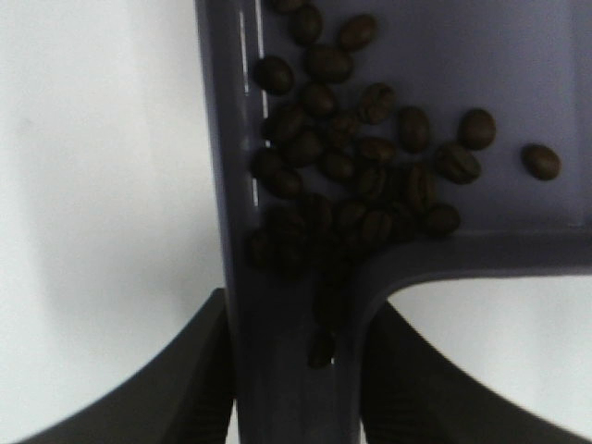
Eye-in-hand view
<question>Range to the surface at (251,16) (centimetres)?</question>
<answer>12.8 centimetres</answer>
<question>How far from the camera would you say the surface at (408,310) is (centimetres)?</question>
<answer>14.4 centimetres</answer>
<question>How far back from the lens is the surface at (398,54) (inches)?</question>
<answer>5.2 inches</answer>
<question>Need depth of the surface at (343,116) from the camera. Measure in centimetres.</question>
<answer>13.3 centimetres</answer>
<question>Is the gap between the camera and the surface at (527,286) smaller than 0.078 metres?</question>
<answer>No</answer>
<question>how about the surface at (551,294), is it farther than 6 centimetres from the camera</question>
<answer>Yes</answer>
